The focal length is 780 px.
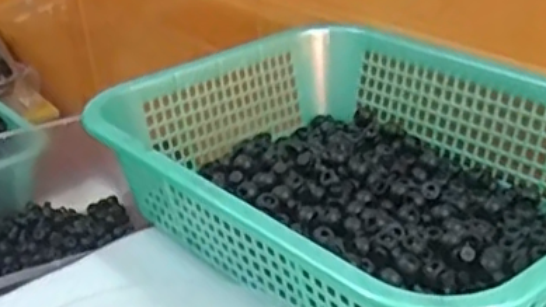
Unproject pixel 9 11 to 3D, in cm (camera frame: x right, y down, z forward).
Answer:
(-55.2, -29.6, 163.0)

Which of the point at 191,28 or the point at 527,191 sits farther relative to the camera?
the point at 191,28

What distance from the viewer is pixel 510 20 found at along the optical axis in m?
0.65

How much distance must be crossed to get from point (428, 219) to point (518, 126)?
0.417 ft

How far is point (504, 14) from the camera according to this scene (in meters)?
0.65

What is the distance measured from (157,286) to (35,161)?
59.1 centimetres

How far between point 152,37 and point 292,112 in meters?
0.67

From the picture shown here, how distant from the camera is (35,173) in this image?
107.0 cm

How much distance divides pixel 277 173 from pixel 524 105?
7.95 inches

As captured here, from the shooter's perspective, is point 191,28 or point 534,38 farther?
point 191,28

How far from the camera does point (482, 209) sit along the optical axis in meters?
0.60

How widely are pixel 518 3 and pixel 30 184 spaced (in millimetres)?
685

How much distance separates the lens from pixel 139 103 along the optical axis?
650mm

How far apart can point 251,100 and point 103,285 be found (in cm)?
26.4

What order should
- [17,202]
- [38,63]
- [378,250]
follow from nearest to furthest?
[378,250] → [17,202] → [38,63]

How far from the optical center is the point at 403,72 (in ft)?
2.35

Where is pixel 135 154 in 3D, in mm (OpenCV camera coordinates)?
(-95, 1, 540)

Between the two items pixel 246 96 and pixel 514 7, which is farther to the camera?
pixel 246 96

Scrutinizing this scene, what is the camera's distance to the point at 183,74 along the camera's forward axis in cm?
67.6

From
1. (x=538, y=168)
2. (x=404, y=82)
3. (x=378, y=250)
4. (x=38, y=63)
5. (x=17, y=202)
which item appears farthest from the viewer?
(x=38, y=63)

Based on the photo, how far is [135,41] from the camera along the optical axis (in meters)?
1.37

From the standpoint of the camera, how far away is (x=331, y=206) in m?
0.59

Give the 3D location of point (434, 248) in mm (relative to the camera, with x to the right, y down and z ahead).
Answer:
(109, 65, 535)
